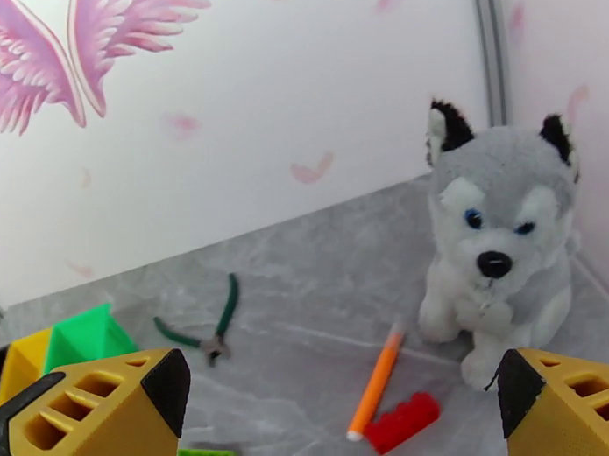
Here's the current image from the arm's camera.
Suppose the lens faces south horizontally: is the grey husky plush more to the west or east of the image centre?

West.

Seen through the back of a slide of this image, which side holds the grey husky plush, right or left?

Left.

